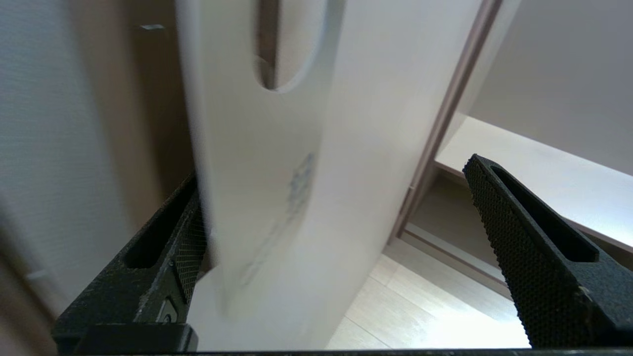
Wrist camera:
Query: I'm trying to figure out if point 420,42 or point 577,100 is closer to the camera. Which?
Result: Of point 420,42 and point 577,100, the one in front from the camera's view is point 420,42.
Query: I'm trying to figure out if point 451,41 or point 545,146 is closer to the camera. Which?
Result: Of point 451,41 and point 545,146, the one in front from the camera's view is point 451,41.
Query: I'm trying to figure out if point 571,175 or point 24,46 is closer to the camera. Which?
Result: Of point 571,175 and point 24,46, the one in front from the camera's view is point 24,46.
Query: How far into the scene is point 375,334, counting from the camera?
Result: Point 375,334 is at a depth of 94.0 centimetres.
Query: Distance, point 577,100 to point 545,146?
Result: The straight-line distance between point 577,100 and point 545,146 is 17.1 centimetres.
Query: How long would a straight line from point 420,42 to point 24,46 be?
Result: The actual distance between point 420,42 and point 24,46 is close to 47.1 centimetres.
